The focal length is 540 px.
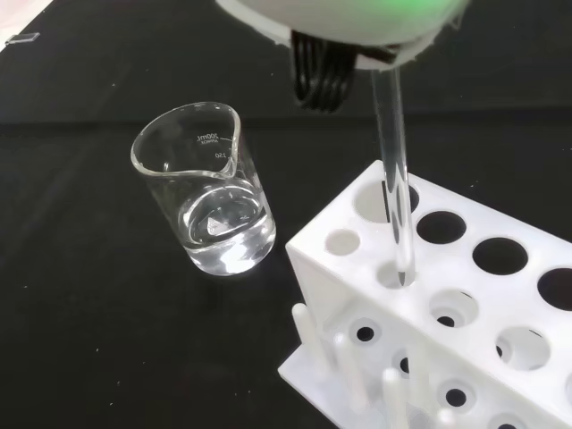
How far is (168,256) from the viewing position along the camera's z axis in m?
0.40

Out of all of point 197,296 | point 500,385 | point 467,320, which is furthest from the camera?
point 197,296

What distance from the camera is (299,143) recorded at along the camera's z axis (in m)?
0.45

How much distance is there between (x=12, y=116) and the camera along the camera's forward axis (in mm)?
593

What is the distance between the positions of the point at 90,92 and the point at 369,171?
41.4 cm

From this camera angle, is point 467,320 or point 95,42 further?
point 95,42

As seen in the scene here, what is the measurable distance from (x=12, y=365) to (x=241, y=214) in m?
0.18

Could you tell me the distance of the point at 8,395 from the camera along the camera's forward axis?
34.7cm

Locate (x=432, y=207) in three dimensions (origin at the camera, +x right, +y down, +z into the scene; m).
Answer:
(0.067, -0.004, 0.254)

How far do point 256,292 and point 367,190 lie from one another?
0.396ft

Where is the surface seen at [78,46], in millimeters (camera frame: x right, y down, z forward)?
(-258, -207, 676)

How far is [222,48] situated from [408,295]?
44.1cm

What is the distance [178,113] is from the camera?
346 millimetres

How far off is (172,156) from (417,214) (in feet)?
0.57

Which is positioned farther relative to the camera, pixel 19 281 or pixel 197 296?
pixel 19 281

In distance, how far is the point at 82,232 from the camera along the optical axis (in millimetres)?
436

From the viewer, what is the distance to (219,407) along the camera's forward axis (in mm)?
308

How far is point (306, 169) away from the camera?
428 millimetres

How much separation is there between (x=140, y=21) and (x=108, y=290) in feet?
1.38

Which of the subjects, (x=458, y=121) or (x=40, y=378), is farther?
(x=458, y=121)

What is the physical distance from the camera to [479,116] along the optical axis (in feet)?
1.39

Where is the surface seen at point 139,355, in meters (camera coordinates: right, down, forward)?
(-0.093, 0.088, 0.345)

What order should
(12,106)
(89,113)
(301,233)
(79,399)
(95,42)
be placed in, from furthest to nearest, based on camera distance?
(95,42) → (12,106) → (89,113) → (79,399) → (301,233)
